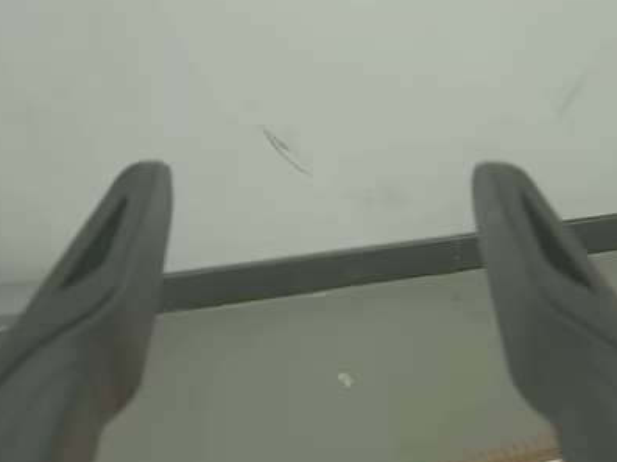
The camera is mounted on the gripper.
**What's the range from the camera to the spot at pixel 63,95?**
Depth: 63.4 centimetres.

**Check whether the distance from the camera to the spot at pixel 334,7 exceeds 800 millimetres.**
No

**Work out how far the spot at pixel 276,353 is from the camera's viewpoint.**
72.7 centimetres from the camera.

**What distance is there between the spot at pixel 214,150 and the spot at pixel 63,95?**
Estimated: 13.6 centimetres.

